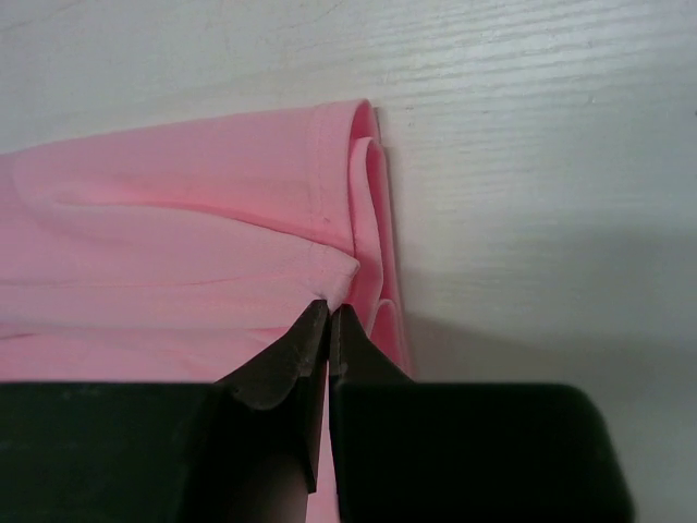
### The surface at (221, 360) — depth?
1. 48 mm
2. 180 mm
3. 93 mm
2

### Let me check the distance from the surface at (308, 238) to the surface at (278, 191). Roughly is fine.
20 mm.

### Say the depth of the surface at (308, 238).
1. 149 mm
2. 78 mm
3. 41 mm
1

